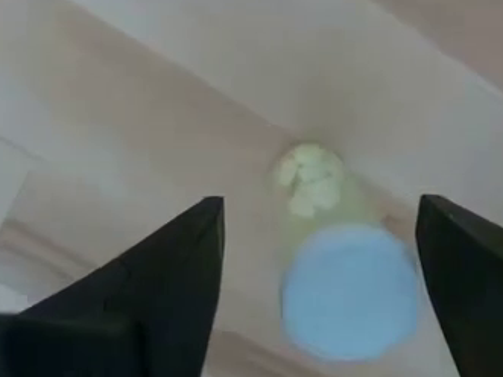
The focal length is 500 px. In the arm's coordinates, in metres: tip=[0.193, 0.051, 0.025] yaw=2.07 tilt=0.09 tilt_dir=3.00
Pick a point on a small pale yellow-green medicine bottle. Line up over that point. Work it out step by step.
Small pale yellow-green medicine bottle: at (339, 275)
Going straight down, the gripper lands at: (324, 217)
Error right in the picture ~ 0.000 m
Error up in the picture ~ -0.002 m
Picture right, in the arm's axes = (cos(yaw), sin(yaw)) = (cos(2.07), sin(2.07)) = (-0.479, 0.878)
Picture up, in the arm's axes = (-sin(yaw), cos(yaw)) = (-0.878, -0.479)
Move = error right * picture right + error up * picture up = 0.000 * (-0.479, 0.878) + (-0.002) * (-0.878, -0.479) = (0.002, 0.001) m
Goal = tip + move = (0.193, 0.051) + (0.002, 0.001) = (0.195, 0.052) m
Distance to move = sqrt(0.002**2 + 0.001**2) = 0.002 m
Already lined up (within 0.02 m)? 0.002 < 0.02, so yes
